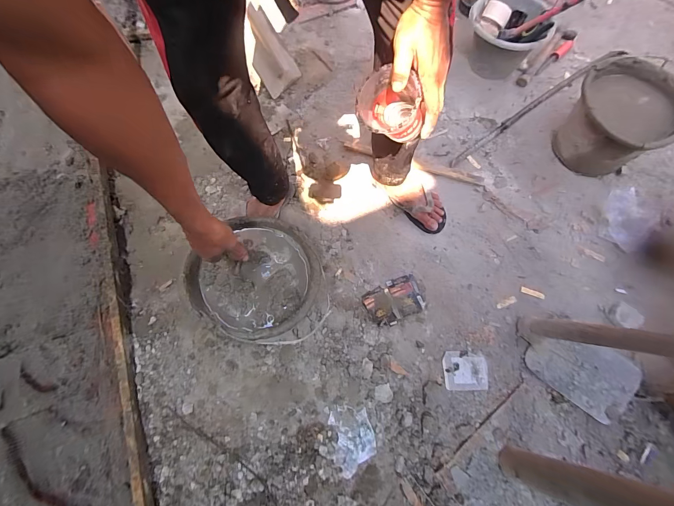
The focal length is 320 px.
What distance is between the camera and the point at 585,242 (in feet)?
2.927

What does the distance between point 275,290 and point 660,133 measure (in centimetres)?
102.8

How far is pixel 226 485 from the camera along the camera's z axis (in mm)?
656

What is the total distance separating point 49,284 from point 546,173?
4.616ft

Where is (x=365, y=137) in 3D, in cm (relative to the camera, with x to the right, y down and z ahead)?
(8.9, -36.4, 101.5)

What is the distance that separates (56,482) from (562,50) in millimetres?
1847

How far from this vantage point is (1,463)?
63.7 cm

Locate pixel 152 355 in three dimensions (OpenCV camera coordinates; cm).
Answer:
(-42.1, 23.3, 73.5)

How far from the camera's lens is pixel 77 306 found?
2.535ft

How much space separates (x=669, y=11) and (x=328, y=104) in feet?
4.426

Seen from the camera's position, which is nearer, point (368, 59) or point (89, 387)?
point (89, 387)

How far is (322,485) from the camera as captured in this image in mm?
667

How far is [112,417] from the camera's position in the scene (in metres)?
0.672

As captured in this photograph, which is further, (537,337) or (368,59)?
(368,59)

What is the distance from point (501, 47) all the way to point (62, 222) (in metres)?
1.372

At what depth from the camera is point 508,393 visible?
0.760 m

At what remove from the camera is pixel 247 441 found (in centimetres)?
68.9

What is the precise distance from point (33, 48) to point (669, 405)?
1224 mm

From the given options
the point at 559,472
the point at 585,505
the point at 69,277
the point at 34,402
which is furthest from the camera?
the point at 69,277

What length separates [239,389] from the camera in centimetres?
72.2

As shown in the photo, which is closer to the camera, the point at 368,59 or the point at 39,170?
the point at 39,170

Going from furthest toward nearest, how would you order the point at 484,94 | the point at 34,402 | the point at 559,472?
the point at 484,94, the point at 34,402, the point at 559,472

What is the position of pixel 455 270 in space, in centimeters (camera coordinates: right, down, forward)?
(32.3, 4.7, 87.6)
